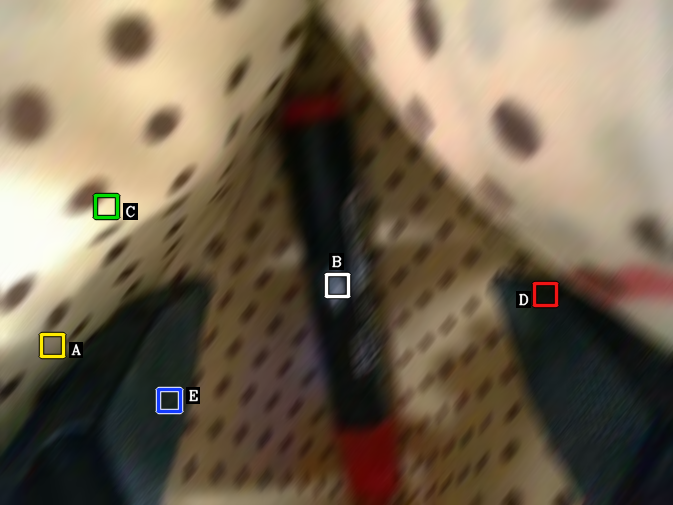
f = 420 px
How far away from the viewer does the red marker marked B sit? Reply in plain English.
Along the camera's viewing axis, the red marker marked B is 11.9 cm out.
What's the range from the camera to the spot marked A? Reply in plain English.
Measured from the camera, the spot marked A is 6.4 cm away.
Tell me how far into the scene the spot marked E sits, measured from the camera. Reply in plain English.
By my estimate, the spot marked E is 7.8 cm from the camera.
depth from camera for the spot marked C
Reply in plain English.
Looking through the camera, the spot marked C is about 6.2 cm away.
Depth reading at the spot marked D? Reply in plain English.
The distance between the camera and the spot marked D comes out to 8.1 cm.
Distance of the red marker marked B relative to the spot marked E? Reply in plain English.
Going straight from the spot marked E to the red marker marked B covers 5.6 cm.
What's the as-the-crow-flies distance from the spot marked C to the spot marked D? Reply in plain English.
Straight-line distance, the spot marked C to the spot marked D: 8.0 cm.
